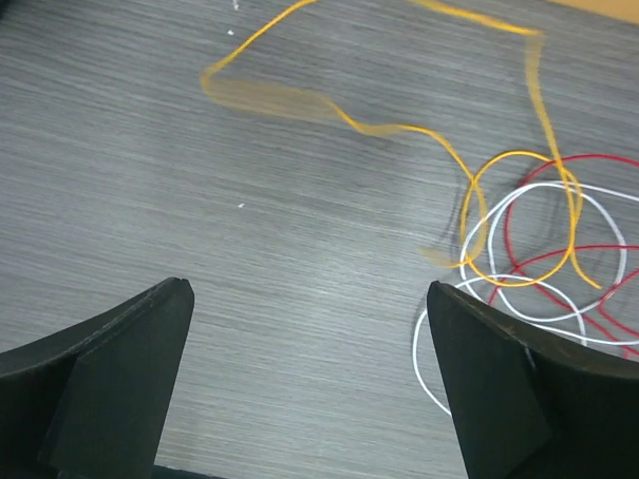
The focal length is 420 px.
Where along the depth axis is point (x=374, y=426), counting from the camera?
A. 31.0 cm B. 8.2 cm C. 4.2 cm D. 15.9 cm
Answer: A
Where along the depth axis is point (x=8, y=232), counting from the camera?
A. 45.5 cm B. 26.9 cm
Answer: B
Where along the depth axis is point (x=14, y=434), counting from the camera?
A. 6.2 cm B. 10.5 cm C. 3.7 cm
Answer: A
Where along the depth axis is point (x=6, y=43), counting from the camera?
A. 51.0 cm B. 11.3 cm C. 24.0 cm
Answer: C
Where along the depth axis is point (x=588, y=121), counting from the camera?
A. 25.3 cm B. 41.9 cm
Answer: A
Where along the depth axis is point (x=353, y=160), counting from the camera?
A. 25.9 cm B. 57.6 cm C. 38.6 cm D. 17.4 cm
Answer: A
